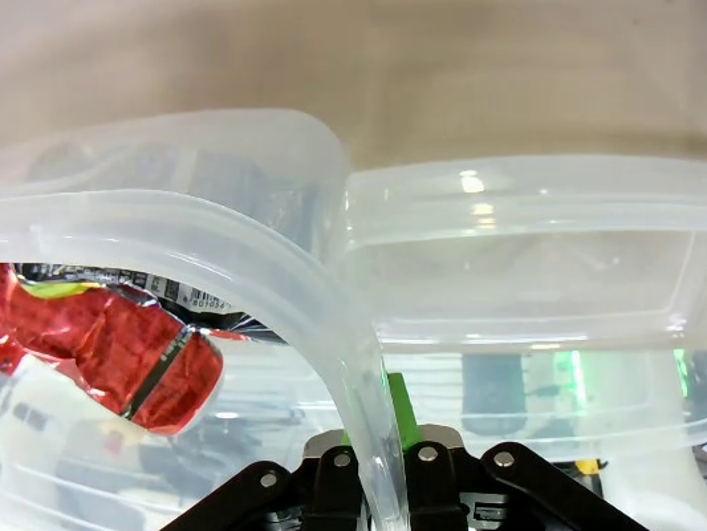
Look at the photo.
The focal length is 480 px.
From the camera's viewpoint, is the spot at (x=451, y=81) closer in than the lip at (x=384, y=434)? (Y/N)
N.
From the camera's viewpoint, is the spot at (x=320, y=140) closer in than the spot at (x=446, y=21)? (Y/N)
N.
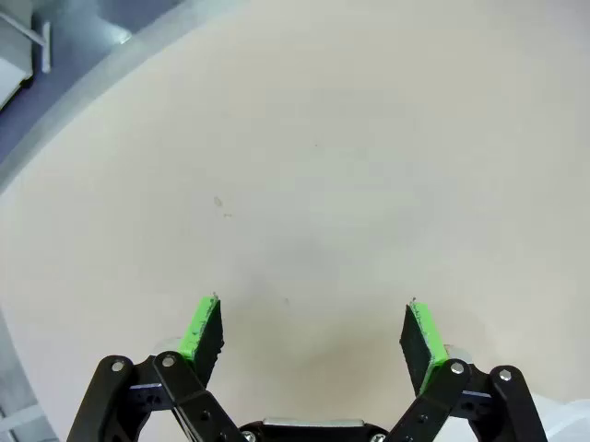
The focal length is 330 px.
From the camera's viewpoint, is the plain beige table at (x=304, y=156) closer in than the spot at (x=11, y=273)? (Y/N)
Y.
